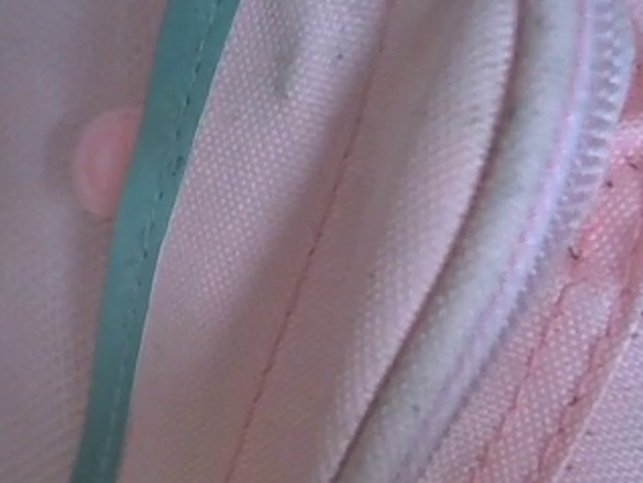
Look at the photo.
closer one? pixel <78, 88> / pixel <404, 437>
pixel <404, 437>
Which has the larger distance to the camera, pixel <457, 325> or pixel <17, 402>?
pixel <17, 402>
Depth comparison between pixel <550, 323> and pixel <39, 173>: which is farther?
pixel <39, 173>
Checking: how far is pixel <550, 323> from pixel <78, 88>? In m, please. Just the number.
0.082
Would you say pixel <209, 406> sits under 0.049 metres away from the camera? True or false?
False.
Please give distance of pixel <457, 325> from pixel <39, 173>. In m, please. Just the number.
0.079
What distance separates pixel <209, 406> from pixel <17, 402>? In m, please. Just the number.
0.038
